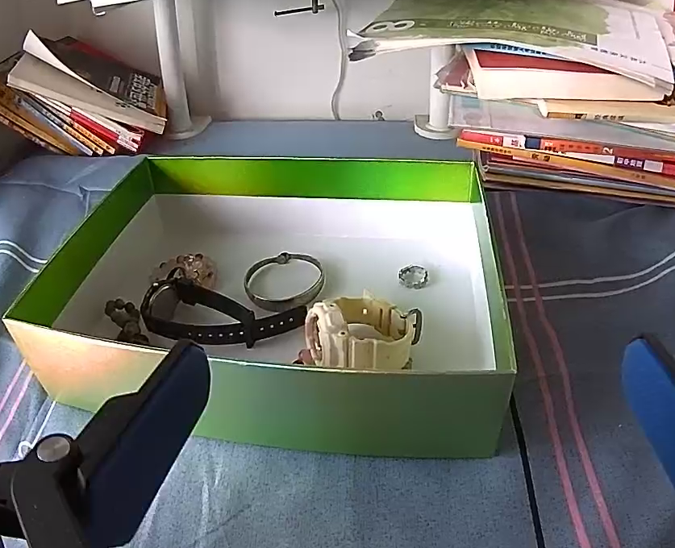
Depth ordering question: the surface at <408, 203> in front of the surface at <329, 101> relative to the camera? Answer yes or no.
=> Yes.
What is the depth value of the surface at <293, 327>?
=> About 33.3 centimetres.
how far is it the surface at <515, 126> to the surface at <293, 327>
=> About 24.7 centimetres.
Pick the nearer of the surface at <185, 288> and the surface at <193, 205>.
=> The surface at <185, 288>.
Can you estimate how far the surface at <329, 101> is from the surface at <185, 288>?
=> About 40.9 centimetres.
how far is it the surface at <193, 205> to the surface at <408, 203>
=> About 18.2 centimetres.
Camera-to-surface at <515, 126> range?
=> About 38.7 centimetres.
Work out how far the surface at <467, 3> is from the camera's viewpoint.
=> About 40.2 centimetres.
